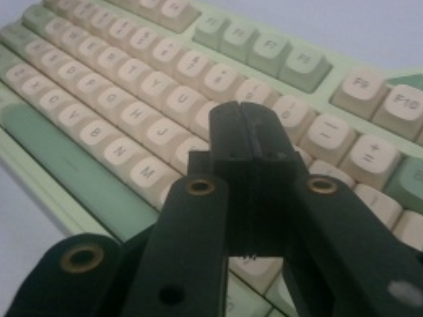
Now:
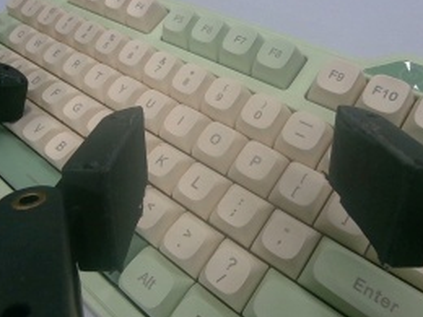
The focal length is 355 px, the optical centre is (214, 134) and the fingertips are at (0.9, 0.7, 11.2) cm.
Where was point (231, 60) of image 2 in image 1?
[261, 63]
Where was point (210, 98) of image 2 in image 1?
[240, 97]
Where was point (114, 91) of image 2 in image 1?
[147, 85]
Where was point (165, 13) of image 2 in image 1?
[197, 15]
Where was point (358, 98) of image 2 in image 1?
[380, 105]
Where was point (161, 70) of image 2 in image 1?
[194, 68]
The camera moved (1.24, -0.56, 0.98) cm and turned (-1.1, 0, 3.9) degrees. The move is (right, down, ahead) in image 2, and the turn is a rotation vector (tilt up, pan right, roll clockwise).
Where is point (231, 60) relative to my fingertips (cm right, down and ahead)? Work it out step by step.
Match in image 1: (261, 63)
Lens distortion: small
Corrected for the turn = (261, 63) rotated by (1.1, 0, -3.9) degrees = (256, 53)
Parallax in x = 256 - 231 = 25 px
Pixels from centre = 256 - 214 = 42 px
Depth = (focal length * move right - pixels from centre * move ahead) / parallax = (355 * 1.24 - 42 * 0.98) / 25 = (440.2 - 41.16) / 25 = 399.04 / 25 = 16.0 cm
Right of the camera = (x - centre x) * depth / focal length = (231 - 214) * 16.0 / 355 = 0.8 cm
Down from the camera = (y - centre y) * depth / focal length = (60 - 134) * 16.0 / 355 = -3.3 cm
From the fingertips = (right, down, depth) - fingertips = (0.8, -3.3, 16.0) - (0.9, 0.7, 11.2) = (-0.1, -4.0, 4.8) cm
Between the fingers? no
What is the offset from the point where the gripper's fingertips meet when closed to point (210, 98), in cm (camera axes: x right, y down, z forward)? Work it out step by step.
Match in image 1: (240, 97)
Lens distortion: small
Corrected for the turn = (240, 97) rotated by (1.1, 0, -3.9) degrees = (237, 88)
Parallax in x = 237 - 210 = 27 px
Pixels from centre = 237 - 214 = 23 px
Depth = (focal length * move right - pixels from centre * move ahead) / parallax = (355 * 1.24 - 23 * 0.98) / 27 = (440.2 - 22.54) / 27 = 417.66 / 27 = 15.5 cm
Right of the camera = (x - centre x) * depth / focal length = (210 - 214) * 15.5 / 355 = -0.2 cm
Down from the camera = (y - centre y) * depth / focal length = (98 - 134) * 15.5 / 355 = -1.6 cm
From the fingertips = (right, down, depth) - fingertips = (-0.2, -1.6, 15.5) - (0.9, 0.7, 11.2) = (-1.1, -2.3, 4.3) cm
Between the fingers? no
